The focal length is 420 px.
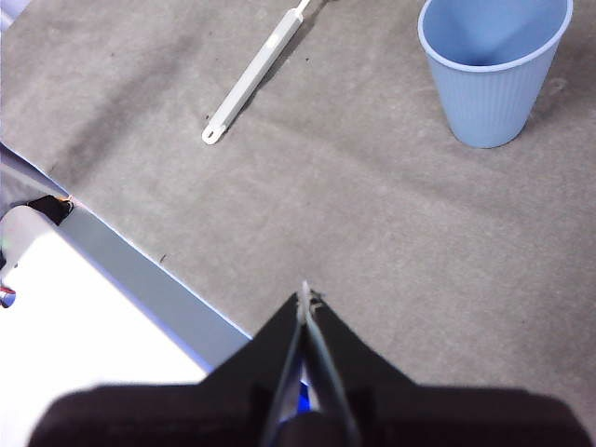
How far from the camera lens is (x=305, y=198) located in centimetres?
37.1

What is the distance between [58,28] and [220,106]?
1.209ft

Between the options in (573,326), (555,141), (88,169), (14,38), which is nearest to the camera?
(573,326)

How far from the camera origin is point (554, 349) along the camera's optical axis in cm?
26.8

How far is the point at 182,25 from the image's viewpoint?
0.523 meters

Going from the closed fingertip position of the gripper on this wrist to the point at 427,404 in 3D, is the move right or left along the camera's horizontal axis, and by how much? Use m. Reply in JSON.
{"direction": "right", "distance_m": 0.016}

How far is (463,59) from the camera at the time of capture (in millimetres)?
314

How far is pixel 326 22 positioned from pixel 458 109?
21.5cm

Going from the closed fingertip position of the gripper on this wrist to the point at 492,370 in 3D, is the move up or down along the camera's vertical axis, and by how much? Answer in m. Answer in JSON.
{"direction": "down", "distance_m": 0.071}

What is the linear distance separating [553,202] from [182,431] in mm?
315

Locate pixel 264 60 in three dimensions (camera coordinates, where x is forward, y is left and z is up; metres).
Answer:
(0.440, 0.043, 0.170)

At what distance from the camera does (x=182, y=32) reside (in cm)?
51.8

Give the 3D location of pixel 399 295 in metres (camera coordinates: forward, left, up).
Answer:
(0.313, -0.070, -0.055)

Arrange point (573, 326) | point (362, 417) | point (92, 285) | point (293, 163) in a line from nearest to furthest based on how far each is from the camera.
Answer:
point (362, 417), point (573, 326), point (293, 163), point (92, 285)

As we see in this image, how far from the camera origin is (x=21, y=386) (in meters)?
0.407

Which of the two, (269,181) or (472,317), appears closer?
(472,317)

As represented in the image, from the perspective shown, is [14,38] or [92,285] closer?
[92,285]

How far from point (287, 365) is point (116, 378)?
343 mm

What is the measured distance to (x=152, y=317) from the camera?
389mm

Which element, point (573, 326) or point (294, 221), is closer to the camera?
point (573, 326)

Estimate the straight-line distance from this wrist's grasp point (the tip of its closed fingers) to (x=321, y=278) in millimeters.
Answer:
206

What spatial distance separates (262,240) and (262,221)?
0.062ft

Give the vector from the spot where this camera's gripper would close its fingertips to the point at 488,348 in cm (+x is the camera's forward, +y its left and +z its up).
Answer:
(14.7, -12.2, -5.8)

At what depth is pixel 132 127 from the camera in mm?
484

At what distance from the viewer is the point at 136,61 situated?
526 millimetres

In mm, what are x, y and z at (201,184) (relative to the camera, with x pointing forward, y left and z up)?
(418, 103, 37)

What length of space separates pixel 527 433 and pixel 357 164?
322 millimetres
